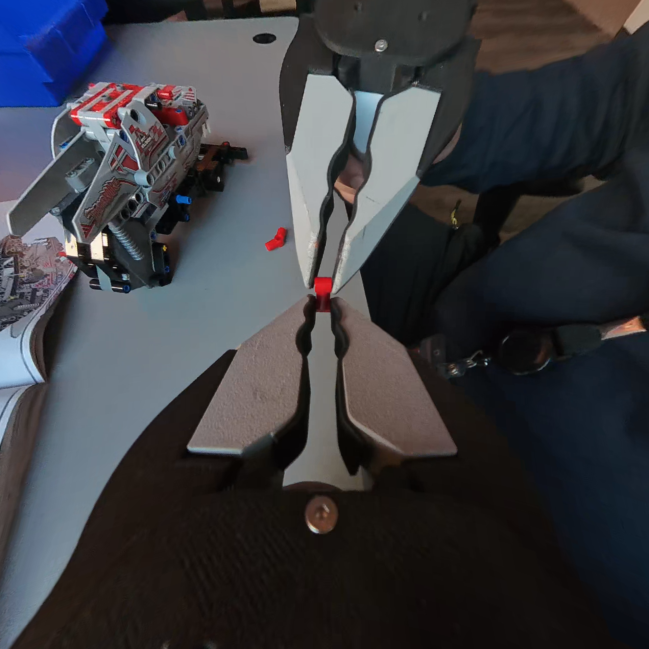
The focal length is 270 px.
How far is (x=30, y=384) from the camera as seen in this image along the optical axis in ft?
0.581

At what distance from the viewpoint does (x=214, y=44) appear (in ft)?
1.302

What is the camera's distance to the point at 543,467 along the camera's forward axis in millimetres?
154

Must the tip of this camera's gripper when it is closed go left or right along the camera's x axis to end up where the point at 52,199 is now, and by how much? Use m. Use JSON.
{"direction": "left", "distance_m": 0.160}

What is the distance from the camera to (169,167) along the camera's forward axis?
188mm

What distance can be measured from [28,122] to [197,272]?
31.4 cm

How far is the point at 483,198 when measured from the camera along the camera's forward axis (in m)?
0.395

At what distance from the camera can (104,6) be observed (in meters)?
0.377

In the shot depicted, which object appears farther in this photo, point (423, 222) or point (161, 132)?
point (423, 222)

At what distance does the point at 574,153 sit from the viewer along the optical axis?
0.237 m

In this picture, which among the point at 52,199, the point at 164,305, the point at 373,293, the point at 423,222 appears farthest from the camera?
the point at 423,222

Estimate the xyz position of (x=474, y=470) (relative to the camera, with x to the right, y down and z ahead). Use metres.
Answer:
(0.033, 0.032, 0.060)

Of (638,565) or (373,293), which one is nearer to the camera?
(638,565)

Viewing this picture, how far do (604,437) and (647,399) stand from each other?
0.026 m

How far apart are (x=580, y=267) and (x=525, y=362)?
0.063 metres

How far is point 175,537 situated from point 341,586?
29 mm

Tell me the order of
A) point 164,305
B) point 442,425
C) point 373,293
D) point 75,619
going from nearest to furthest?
1. point 75,619
2. point 442,425
3. point 164,305
4. point 373,293

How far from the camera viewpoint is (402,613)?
40mm

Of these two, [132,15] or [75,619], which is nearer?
[75,619]

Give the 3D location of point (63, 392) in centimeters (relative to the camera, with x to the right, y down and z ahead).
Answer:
(-17.2, 4.5, 17.9)

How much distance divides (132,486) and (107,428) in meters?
0.150

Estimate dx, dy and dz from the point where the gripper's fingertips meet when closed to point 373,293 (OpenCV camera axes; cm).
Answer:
(5.4, -1.9, 14.9)

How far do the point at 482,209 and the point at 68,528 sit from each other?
21.03 inches

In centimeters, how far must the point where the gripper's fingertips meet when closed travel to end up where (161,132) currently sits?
15.3

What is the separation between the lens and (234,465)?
0.203ft

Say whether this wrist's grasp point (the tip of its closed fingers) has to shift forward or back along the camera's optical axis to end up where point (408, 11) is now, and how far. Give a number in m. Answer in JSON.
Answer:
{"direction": "back", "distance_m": 0.027}

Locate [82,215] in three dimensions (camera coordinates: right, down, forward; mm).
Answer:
(-125, -57, 141)
